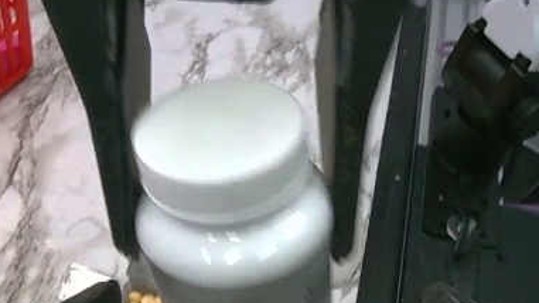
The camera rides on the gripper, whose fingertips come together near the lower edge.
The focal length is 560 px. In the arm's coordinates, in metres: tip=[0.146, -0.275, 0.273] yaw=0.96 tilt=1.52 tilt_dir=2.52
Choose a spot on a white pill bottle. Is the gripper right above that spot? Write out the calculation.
White pill bottle: pixel (235, 220)
Where the gripper would land: (270, 296)
Error right in the image ≈ -0.011 m
Error up in the image ≈ -0.005 m, after correcting for the viewing angle (in raw pixels, the point is above the landing spot)
Image right, in the arm's axes = (cos(yaw), sin(yaw)) = (cos(0.96), sin(0.96)) = (0.574, 0.819)
Image up, in the arm's axes = (-sin(yaw), cos(yaw)) = (-0.819, 0.574)
Move = error right × image right + error up × image up = -0.011 × (0.574, 0.819) + (-0.005) × (-0.819, 0.574) = (-0.002, -0.012) m
Target = tip + move = (0.146, -0.275) + (-0.002, -0.012) = (0.144, -0.287) m
Distance to move = √((-0.002)² + (-0.012)²) = 0.012 m
Lined up (within 0.02 m)? 0.012 < 0.02, so yes
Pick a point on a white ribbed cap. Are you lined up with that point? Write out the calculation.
White ribbed cap: pixel (219, 147)
Where the gripper would land: (270, 296)
Error right in the image ≈ -0.015 m
Error up in the image ≈ 0.008 m
Image right, in the arm's axes = (cos(yaw), sin(yaw)) = (cos(0.96), sin(0.96)) = (0.574, 0.819)
Image up, in the arm's axes = (-sin(yaw), cos(yaw)) = (-0.819, 0.574)
Move = error right × image right + error up × image up = -0.015 × (0.574, 0.819) + 0.008 × (-0.819, 0.574) = (-0.015, -0.008) m
Target = tip + move = (0.146, -0.275) + (-0.015, -0.008) = (0.131, -0.283) m
Distance to move = √((-0.015)² + (-0.008)²) = 0.017 m
Lined up (within 0.02 m)? 0.017 < 0.02, so yes
